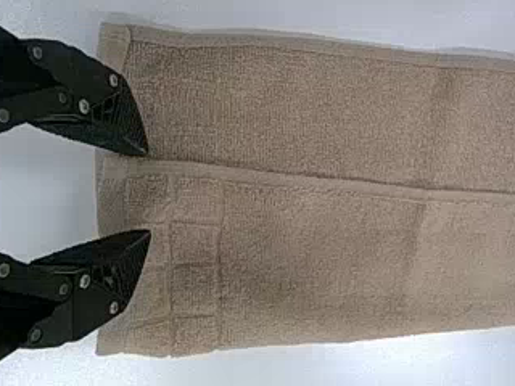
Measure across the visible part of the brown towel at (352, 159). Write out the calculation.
Actual span ≈ 21.5 cm
Endpoints: (352, 44), (352, 340)
Span in pixels = 340 − 44 = 296 px
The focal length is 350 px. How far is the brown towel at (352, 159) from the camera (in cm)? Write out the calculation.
Depth = focal length × actual span ÷ span in pixels = 350 × 21.5 ÷ 296 = 25.4 cm
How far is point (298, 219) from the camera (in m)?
0.236
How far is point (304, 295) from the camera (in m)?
0.252
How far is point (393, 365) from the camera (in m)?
0.292
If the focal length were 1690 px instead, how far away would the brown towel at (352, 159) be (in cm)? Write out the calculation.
Depth = focal length × actual span ÷ span in pixels = 1690 × 21.5 ÷ 296 = 122.8 cm
